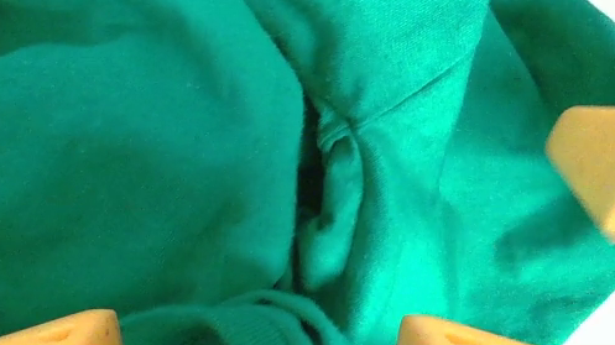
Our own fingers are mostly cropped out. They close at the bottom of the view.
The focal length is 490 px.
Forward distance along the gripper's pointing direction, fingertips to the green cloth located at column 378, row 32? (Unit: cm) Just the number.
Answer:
6.4
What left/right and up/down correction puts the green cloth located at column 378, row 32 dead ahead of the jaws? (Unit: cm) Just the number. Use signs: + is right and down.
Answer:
3.2, -4.5
